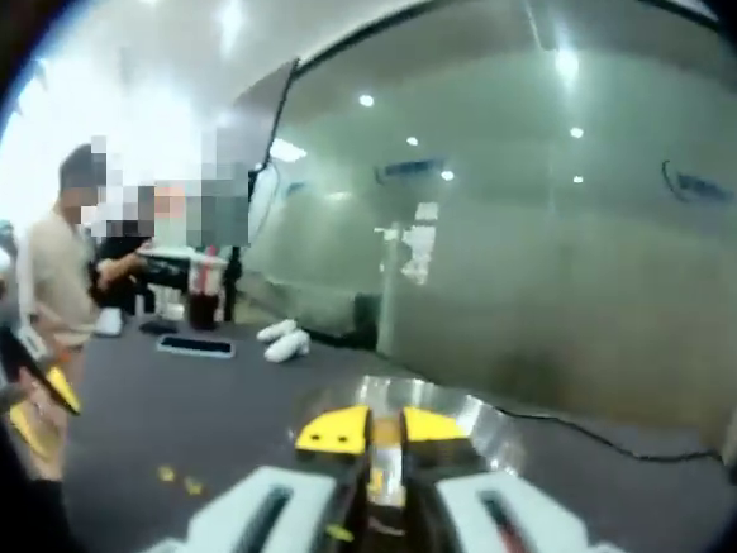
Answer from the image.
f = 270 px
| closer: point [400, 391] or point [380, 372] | point [400, 391] |
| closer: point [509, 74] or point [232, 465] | point [232, 465] |
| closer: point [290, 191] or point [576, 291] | point [576, 291] |
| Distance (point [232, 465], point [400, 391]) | 196 mm |
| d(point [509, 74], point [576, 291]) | 601 mm |
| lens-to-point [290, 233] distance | 1101 mm |
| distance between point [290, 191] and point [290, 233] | 213 mm |
